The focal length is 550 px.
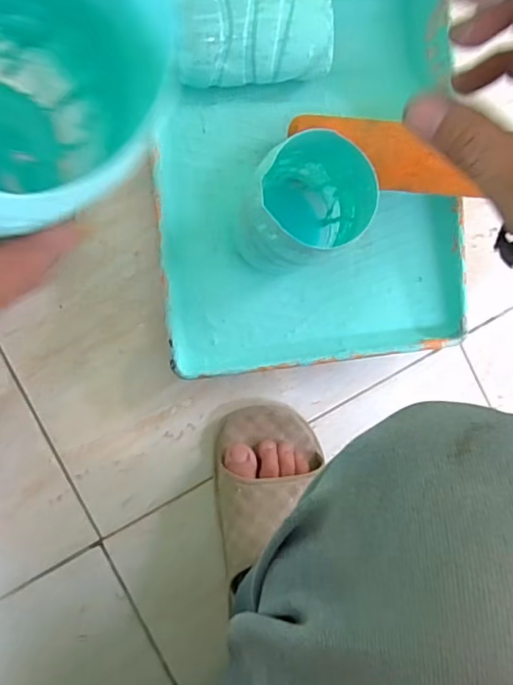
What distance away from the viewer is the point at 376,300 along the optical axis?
52.8cm

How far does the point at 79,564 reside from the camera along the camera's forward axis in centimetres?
50.7

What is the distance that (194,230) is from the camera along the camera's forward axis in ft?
1.612

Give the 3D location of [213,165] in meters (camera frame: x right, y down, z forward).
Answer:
(-0.039, -0.161, 0.494)

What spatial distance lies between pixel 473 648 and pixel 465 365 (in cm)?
46.7

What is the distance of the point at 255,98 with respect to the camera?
1.665 ft

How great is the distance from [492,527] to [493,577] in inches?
0.52

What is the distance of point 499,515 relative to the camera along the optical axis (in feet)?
0.499

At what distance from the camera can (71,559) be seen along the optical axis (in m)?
0.506

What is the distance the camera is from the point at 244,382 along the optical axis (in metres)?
0.527

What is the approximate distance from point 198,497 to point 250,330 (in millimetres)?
163

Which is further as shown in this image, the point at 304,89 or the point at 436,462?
the point at 304,89

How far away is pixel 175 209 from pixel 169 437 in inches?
8.18

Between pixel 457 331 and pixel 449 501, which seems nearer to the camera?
pixel 449 501

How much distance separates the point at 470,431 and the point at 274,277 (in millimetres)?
344

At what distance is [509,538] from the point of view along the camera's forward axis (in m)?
0.147

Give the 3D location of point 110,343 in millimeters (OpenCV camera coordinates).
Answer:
(-135, 1, 509)

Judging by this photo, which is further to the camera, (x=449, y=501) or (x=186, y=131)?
(x=186, y=131)

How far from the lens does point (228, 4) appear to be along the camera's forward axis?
1.426ft

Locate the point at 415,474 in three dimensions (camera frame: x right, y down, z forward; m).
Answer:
(0.048, 0.040, 0.169)

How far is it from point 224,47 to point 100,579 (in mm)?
476
